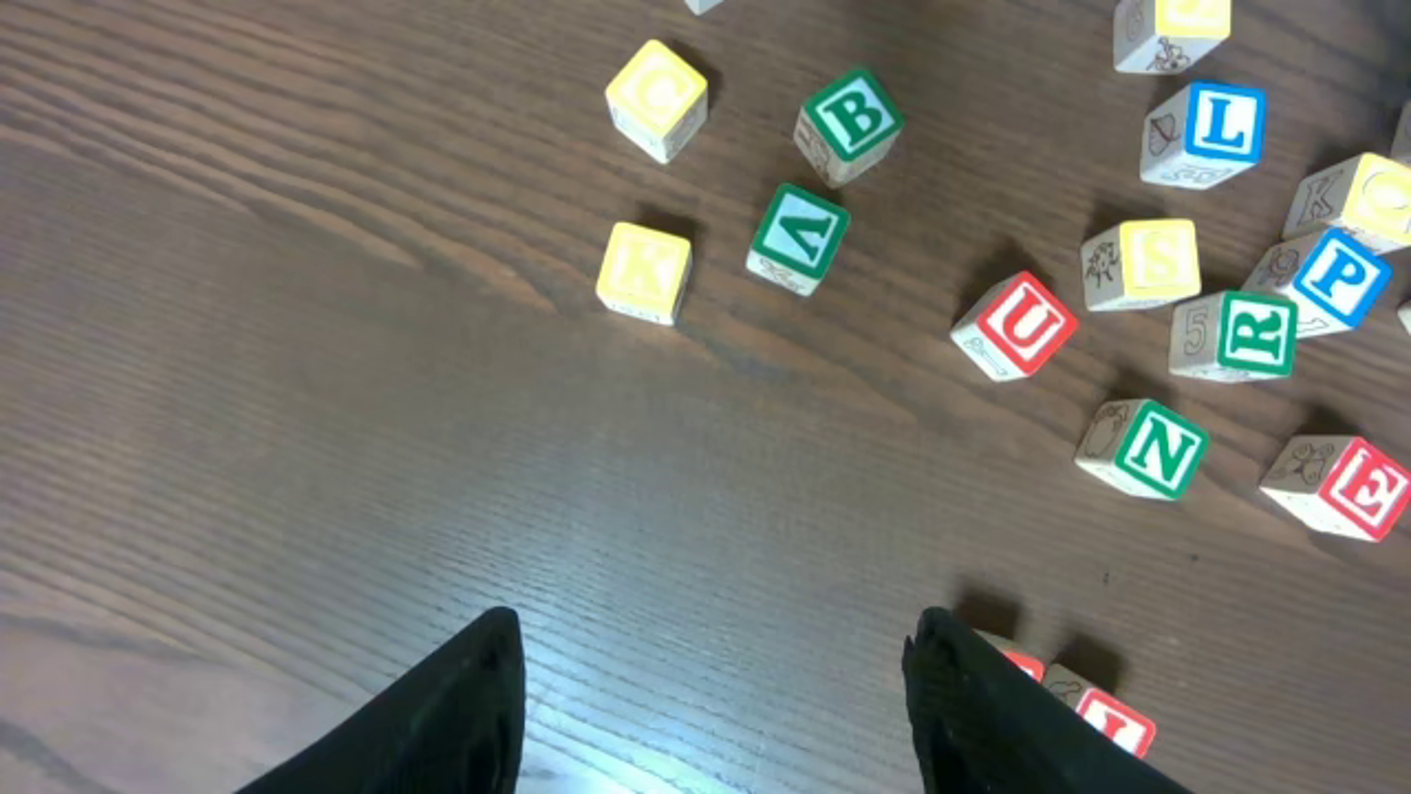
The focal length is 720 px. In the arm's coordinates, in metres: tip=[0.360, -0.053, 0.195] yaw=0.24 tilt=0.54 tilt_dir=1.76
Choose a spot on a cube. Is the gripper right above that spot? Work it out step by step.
Cube: at (1202, 146)
Where the gripper would land: (693, 517)
Gap right in the picture ≈ 0.196 m
Gap up in the picture ≈ 0.148 m
Picture right, in the arm's axes = (cos(yaw), sin(yaw)) = (cos(0.24), sin(0.24)) = (0.971, 0.238)
Picture up, in the arm's axes = (-sin(yaw), cos(yaw)) = (-0.238, 0.971)
Move = gap right * picture right + gap up * picture up = 0.196 * (0.971, 0.238) + 0.148 * (-0.238, 0.971) = (0.155, 0.190) m
New position = tip + move = (0.360, -0.053) + (0.155, 0.190) = (0.515, 0.137) m
Length of the move = sqrt(0.155^2 + 0.190^2) = 0.245 m
Lined up (within 0.02 m)? 0.245 >= 0.02, so no
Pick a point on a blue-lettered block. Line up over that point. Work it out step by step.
Blue-lettered block: at (1319, 267)
Where the gripper would land: (693, 517)
Gap right in the picture ≈ 0.240 m
Gap up in the picture ≈ 0.101 m
Picture right, in the arm's axes = (cos(yaw), sin(yaw)) = (cos(0.24), sin(0.24)) = (0.971, 0.238)
Picture up, in the arm's axes = (-sin(yaw), cos(yaw)) = (-0.238, 0.971)
Move = gap right * picture right + gap up * picture up = 0.240 * (0.971, 0.238) + 0.101 * (-0.238, 0.971) = (0.209, 0.155) m
New position = tip + move = (0.360, -0.053) + (0.209, 0.155) = (0.569, 0.102) m
Length of the move = sqrt(0.209^2 + 0.155^2) = 0.260 m
Lined up before moving (within 0.02 m)? 0.260 >= 0.02, so no
